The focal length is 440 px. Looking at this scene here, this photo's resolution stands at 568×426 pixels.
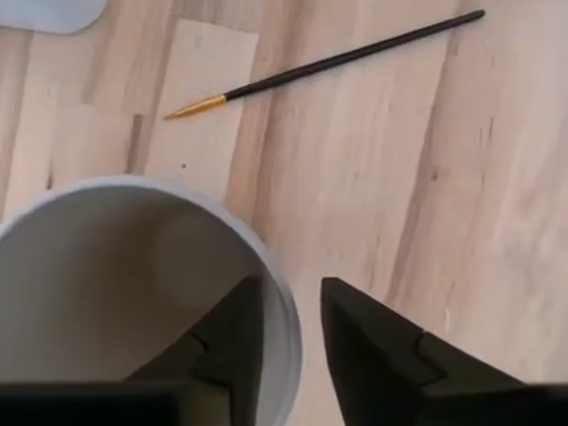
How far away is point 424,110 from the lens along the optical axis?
22.5 cm

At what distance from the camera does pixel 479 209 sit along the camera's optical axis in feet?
0.76

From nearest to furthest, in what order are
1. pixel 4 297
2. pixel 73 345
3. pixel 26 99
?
1. pixel 4 297
2. pixel 73 345
3. pixel 26 99

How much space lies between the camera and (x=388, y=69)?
22.3cm

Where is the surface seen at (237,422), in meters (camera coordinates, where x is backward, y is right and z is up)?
(-0.066, -0.007, -0.032)

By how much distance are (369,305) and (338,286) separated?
0.01 metres

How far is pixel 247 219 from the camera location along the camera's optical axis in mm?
226

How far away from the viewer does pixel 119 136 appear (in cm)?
22.0

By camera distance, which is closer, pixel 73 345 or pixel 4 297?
pixel 4 297

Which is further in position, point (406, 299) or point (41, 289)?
point (406, 299)

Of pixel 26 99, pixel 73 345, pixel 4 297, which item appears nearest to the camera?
pixel 4 297

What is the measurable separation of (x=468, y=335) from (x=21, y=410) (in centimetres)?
23.8

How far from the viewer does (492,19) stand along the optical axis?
0.22m

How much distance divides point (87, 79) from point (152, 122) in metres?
0.04

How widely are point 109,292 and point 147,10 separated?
141mm

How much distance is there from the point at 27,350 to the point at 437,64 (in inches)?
8.43

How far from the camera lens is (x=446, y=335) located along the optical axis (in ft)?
0.77

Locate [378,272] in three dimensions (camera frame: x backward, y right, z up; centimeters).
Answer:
(-23.0, 4.9, -3.1)

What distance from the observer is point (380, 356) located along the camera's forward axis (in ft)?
0.22

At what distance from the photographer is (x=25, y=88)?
0.22 meters

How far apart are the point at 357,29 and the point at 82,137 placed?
0.15m

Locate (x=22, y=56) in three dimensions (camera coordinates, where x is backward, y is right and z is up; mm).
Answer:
(-215, -133, 80)
